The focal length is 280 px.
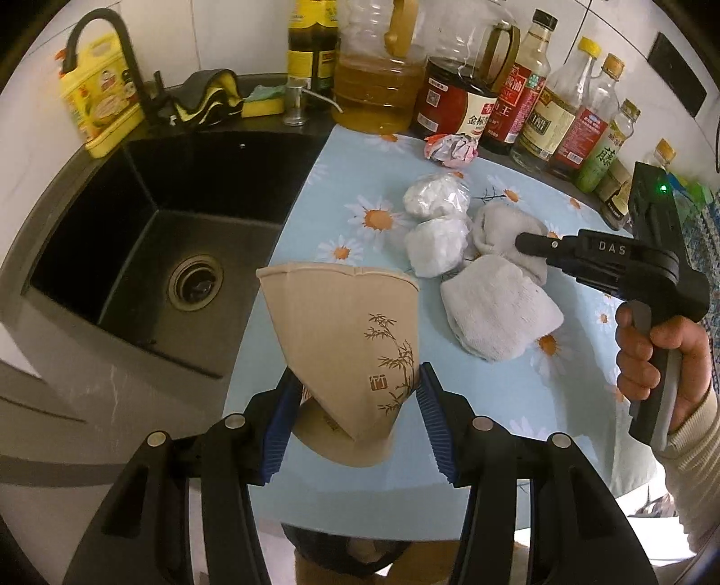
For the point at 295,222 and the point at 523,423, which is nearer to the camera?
the point at 523,423

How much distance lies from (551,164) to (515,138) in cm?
8.3

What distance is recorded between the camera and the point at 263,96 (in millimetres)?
305

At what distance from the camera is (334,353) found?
0.323ft

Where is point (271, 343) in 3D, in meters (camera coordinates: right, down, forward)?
(-0.064, 0.030, 0.189)

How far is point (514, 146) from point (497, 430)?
423mm

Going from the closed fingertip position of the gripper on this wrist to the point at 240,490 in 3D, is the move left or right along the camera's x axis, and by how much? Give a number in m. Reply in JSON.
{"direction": "left", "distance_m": 0.028}

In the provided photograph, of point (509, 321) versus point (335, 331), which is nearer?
point (335, 331)

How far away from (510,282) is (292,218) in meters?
0.189

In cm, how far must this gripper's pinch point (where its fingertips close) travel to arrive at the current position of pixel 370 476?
8.6

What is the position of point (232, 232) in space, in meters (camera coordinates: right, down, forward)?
(-0.234, -0.125, 0.457)

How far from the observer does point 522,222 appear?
21.8 cm

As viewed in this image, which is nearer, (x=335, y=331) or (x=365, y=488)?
(x=335, y=331)

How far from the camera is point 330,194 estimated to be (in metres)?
0.258

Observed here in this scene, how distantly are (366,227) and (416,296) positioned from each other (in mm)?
138

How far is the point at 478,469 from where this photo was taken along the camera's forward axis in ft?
0.197

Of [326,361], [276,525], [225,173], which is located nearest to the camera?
[326,361]

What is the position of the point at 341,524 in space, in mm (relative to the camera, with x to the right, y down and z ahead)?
(-13, 149, 141)

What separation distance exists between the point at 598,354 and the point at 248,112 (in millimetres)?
544

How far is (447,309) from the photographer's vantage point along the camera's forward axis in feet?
0.665

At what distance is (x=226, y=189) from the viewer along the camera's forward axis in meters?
0.403

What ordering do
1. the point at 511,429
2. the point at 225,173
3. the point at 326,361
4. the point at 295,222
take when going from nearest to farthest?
the point at 326,361, the point at 511,429, the point at 295,222, the point at 225,173

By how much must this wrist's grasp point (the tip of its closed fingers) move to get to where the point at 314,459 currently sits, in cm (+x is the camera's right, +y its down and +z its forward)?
(-3.0, 6.9, 2.9)

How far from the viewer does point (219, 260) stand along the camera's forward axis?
0.436 meters

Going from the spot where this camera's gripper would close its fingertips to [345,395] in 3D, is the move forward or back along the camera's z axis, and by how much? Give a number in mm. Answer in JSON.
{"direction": "back", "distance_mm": 37}

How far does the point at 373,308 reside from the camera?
11.2 cm

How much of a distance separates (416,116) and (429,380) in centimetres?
35.1
